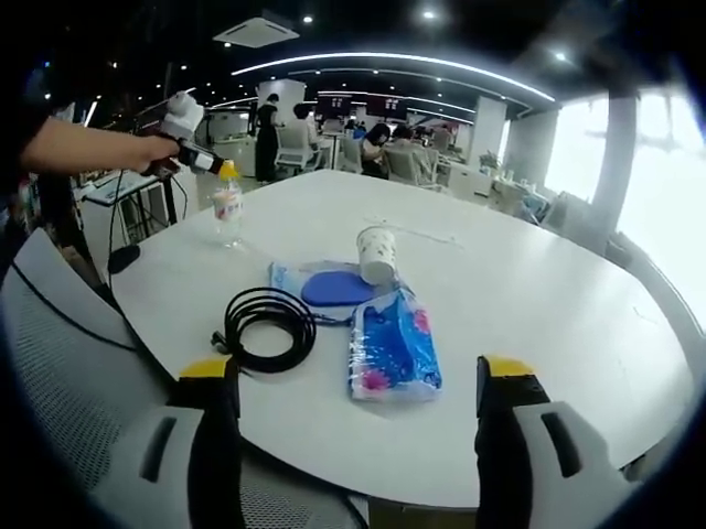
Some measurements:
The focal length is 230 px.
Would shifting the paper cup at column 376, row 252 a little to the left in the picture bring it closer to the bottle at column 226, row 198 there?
yes
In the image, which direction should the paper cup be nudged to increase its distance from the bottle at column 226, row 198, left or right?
right
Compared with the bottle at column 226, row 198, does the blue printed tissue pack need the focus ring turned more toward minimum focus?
yes
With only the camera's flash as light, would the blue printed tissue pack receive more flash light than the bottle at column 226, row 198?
yes
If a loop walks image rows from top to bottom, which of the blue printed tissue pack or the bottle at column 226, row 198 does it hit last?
the blue printed tissue pack
